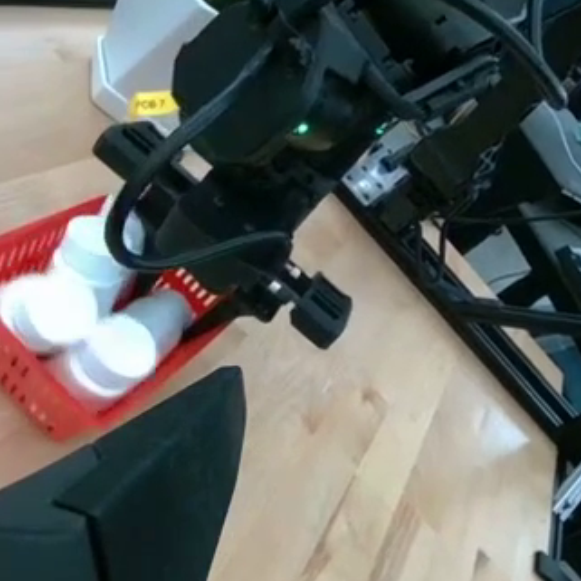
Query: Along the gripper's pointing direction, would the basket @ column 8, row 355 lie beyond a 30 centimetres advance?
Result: no
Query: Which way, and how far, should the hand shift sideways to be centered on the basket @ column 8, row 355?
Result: My estimate is 19.0 centimetres to the left.
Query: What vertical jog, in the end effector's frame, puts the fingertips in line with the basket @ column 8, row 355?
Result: Move the gripper 8.2 centimetres down.
